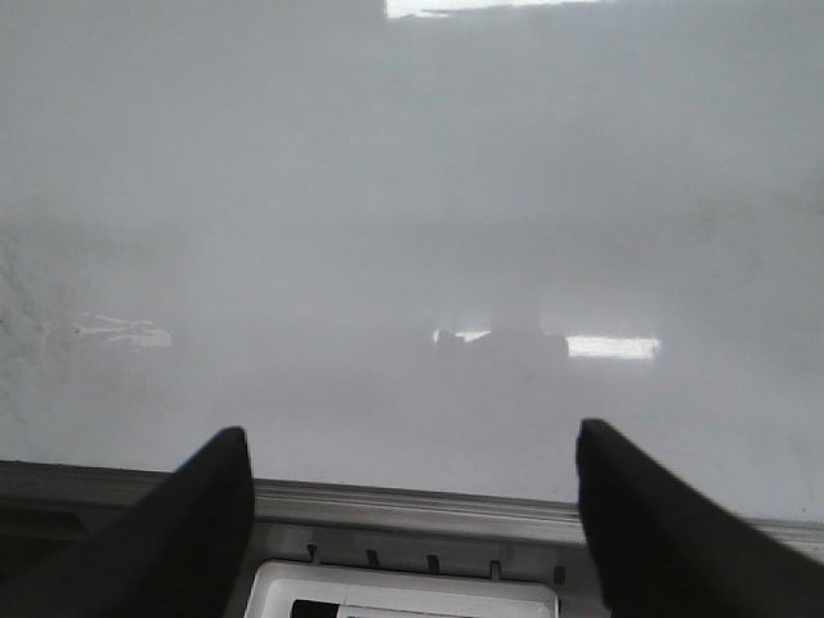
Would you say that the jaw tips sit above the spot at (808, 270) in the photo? no
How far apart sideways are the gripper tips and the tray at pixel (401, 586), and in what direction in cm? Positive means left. 0.8
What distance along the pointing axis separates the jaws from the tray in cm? 22.3
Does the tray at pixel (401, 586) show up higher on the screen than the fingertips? no
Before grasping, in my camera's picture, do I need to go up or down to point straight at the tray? down
